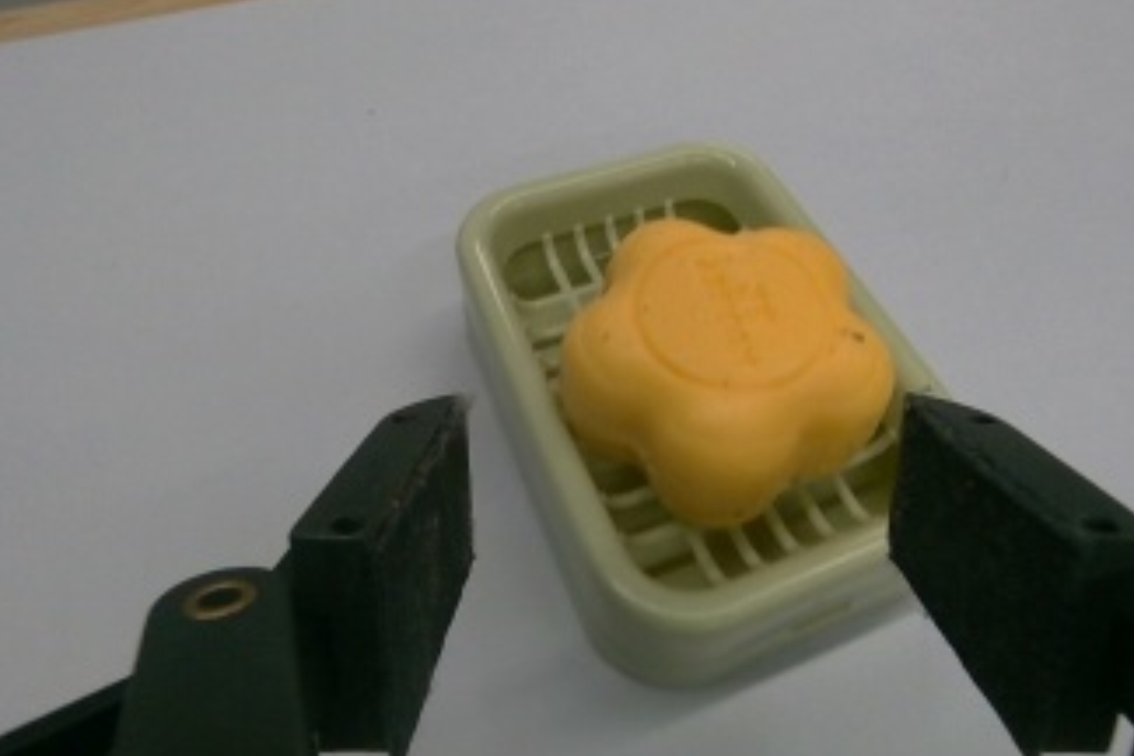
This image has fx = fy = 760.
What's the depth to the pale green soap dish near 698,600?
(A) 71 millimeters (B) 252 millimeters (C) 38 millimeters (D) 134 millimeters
D

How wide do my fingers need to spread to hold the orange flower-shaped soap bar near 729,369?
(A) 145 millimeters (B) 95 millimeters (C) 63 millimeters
C

